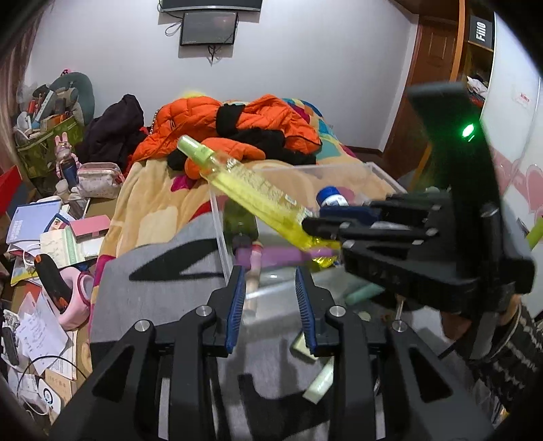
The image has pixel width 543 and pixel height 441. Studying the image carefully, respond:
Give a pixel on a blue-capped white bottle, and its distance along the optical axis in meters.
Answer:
(331, 196), 0.282 meters

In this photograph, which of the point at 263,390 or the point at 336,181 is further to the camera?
the point at 336,181

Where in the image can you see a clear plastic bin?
[343,169]

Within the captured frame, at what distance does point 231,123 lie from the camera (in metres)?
0.62

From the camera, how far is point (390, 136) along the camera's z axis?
2.10 meters

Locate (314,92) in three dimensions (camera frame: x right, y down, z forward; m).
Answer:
(0.396, -1.175, 1.645)

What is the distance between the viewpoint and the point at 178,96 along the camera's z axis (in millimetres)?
1320

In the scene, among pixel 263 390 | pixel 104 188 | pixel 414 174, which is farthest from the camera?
pixel 414 174

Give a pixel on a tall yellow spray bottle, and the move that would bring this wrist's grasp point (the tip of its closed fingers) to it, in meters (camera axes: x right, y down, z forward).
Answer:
(251, 192), offset (-0.020, -0.062, 0.081)

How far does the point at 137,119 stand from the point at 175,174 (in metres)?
0.42

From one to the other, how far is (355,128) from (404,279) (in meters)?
2.40

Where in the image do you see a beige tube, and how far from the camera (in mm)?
(253, 271), 215 mm

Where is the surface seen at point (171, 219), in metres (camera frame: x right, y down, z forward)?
(-0.233, 0.002, 0.444)

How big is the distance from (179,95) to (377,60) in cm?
192.7

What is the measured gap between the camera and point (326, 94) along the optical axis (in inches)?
66.38

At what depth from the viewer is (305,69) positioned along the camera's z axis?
4.777 feet

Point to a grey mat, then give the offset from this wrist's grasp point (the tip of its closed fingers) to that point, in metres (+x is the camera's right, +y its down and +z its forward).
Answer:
(152, 265), offset (-0.138, 0.019, 0.079)

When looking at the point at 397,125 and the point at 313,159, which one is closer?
the point at 313,159

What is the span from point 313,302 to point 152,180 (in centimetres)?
61.8

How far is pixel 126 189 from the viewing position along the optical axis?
0.55 m

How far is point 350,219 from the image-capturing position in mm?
147

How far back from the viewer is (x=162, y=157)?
60.2cm
